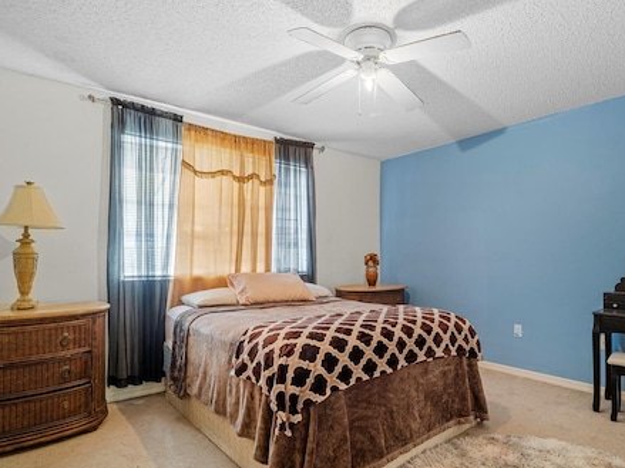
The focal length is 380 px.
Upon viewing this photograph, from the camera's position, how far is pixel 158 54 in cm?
262

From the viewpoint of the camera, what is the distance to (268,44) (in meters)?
2.46

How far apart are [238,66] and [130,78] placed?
0.87m

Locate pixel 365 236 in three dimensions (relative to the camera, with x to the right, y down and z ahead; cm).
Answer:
(71, 5, 496)

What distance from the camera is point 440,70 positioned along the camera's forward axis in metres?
2.68

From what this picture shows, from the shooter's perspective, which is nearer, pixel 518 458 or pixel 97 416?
pixel 518 458

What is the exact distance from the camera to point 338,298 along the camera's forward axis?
4.01m

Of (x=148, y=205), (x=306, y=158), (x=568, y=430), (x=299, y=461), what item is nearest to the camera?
(x=299, y=461)

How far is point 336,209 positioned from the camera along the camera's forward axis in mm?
4686

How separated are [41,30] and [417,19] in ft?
7.04

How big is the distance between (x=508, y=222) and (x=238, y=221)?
2716 millimetres

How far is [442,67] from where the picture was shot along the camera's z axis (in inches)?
104

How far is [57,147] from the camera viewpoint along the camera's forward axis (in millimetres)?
3067

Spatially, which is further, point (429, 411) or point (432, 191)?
point (432, 191)

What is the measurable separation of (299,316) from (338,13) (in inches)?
70.7

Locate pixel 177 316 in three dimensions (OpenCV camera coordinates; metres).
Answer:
(-1.04, 0.65, 3.01)

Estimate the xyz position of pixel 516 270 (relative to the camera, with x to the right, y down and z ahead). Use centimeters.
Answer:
(205, 38, 366)

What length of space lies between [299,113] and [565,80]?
2.14 metres

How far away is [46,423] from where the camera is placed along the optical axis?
2389 millimetres

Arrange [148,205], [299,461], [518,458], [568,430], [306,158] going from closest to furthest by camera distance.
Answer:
[299,461]
[518,458]
[568,430]
[148,205]
[306,158]

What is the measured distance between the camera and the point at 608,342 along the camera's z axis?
265 cm

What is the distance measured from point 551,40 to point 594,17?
9.9 inches

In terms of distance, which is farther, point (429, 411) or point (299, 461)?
point (429, 411)
